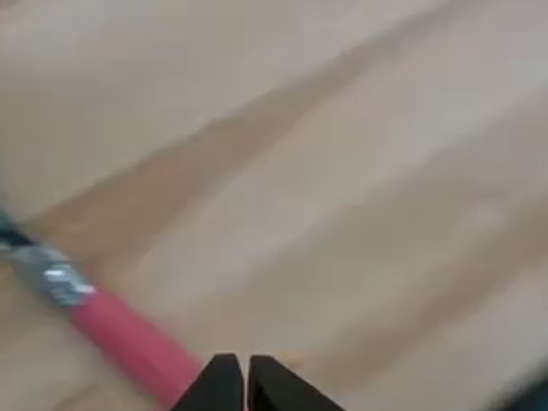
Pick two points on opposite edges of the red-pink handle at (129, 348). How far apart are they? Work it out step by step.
True span ≈ 1.7 cm
Edges: (115, 364), (152, 324)
Apparent span = √((152 − 115)² + (364 − 324)²) = 54 px
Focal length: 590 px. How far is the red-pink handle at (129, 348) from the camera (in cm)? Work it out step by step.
Distance from the camera = focal length × true span ÷ apparent span = 590 × 1.7 ÷ 54 = 18.6 cm
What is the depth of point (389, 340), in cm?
25.0
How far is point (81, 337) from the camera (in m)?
0.182
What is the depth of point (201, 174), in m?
0.177
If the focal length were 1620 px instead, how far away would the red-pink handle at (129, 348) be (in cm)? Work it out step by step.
Distance from the camera = focal length × true span ÷ apparent span = 1620 × 1.7 ÷ 54 = 51.0 cm
